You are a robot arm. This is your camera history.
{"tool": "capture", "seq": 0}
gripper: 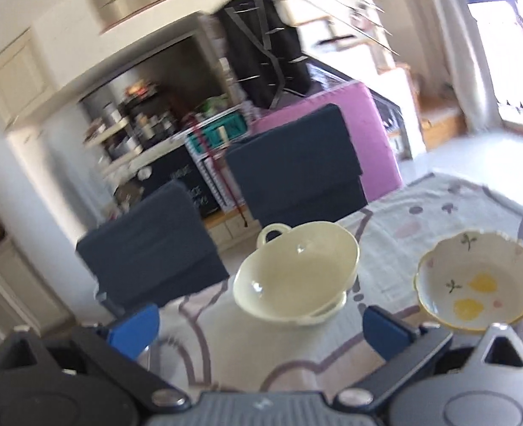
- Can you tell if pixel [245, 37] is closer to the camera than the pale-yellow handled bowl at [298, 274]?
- no
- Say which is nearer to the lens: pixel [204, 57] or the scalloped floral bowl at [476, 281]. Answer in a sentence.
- That's the scalloped floral bowl at [476, 281].
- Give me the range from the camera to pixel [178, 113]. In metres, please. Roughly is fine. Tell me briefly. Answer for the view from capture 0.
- About 2.0 meters from the camera.
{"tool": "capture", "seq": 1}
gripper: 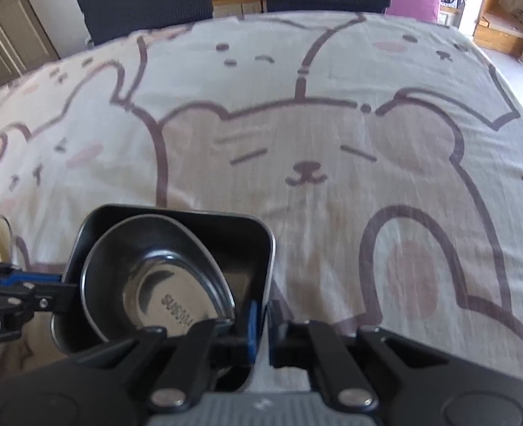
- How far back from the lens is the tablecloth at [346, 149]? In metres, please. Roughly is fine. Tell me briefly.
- 0.3 meters from the camera.
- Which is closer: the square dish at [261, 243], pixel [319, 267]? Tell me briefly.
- The square dish at [261, 243], I think.
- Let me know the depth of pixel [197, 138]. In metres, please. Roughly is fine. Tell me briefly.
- Around 0.3 meters.
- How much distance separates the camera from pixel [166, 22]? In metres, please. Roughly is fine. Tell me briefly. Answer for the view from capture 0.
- 1.5 meters from the camera.
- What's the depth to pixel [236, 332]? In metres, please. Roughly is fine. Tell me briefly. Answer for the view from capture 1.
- Estimated at 0.1 meters.
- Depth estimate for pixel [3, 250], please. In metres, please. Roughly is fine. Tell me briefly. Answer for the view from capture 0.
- Looks like 1.8 meters.
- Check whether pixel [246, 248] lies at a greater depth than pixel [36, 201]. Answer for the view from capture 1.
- no
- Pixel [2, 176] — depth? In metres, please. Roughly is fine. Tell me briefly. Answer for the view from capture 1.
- Depth: 0.3 meters.
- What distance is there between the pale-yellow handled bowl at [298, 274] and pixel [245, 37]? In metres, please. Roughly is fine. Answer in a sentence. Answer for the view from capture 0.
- It comes to 1.6 meters.
